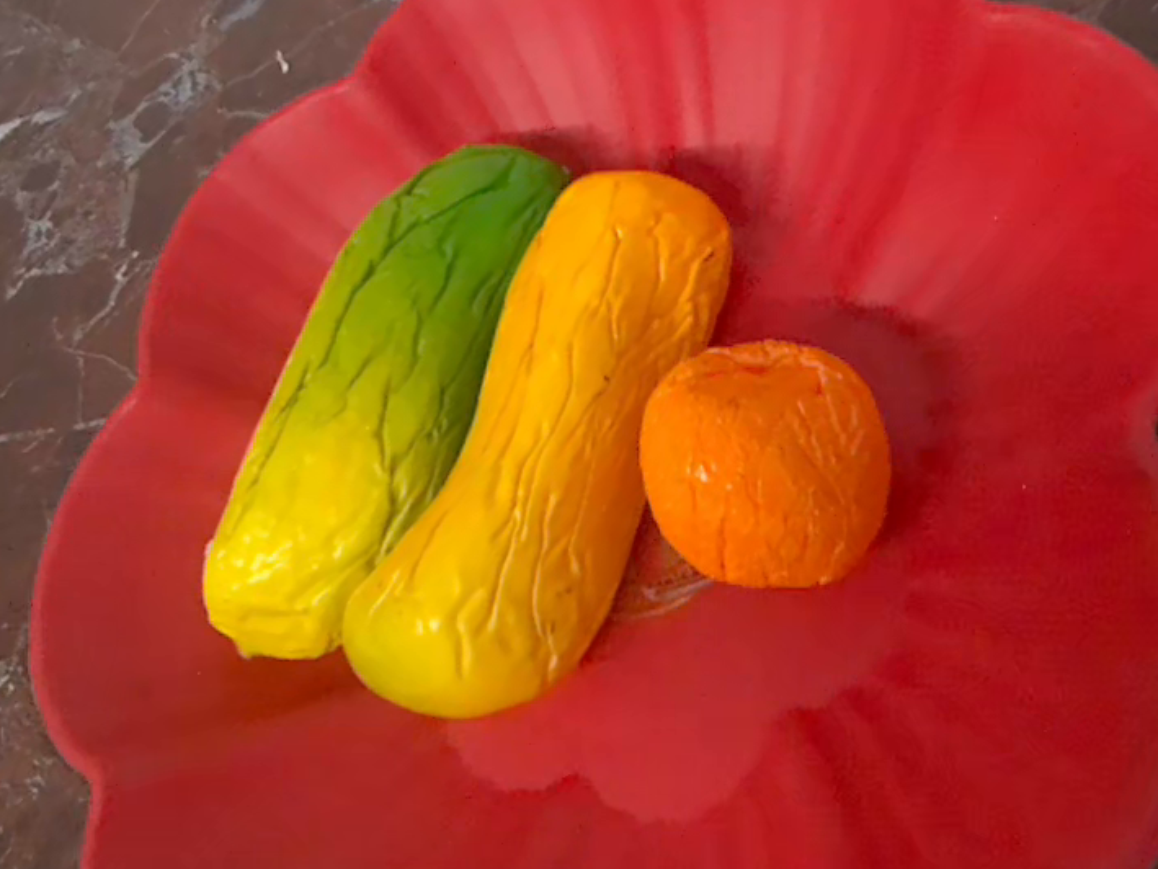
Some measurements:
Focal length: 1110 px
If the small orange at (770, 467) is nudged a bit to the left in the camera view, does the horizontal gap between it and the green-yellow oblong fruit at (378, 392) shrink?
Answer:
yes
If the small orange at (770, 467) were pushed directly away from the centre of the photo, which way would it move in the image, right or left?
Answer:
right
